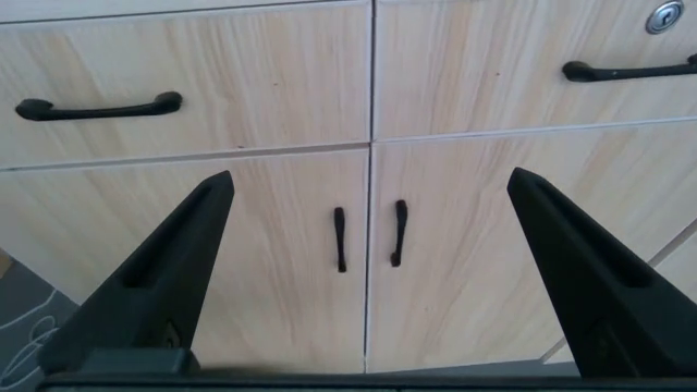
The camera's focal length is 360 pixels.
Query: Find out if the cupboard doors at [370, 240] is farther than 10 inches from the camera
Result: Yes
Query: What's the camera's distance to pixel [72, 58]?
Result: Around 10.7 inches
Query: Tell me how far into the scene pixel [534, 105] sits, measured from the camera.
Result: Around 13.9 inches
